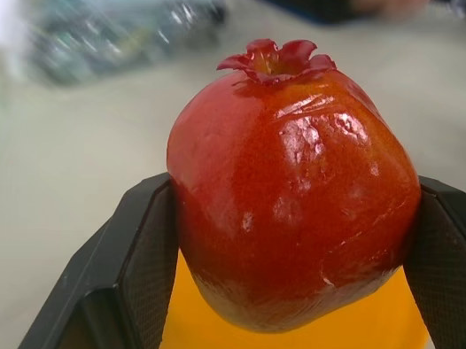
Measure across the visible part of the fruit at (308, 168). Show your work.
Real span ~ 5.5 cm
Endpoints: (179, 233), (389, 128)
Span in the image = sqrt((389 - 179)**2 + (233 - 128)**2) = 235 px
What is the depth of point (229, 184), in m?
0.073
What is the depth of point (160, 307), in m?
0.075
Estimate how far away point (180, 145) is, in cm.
8.7
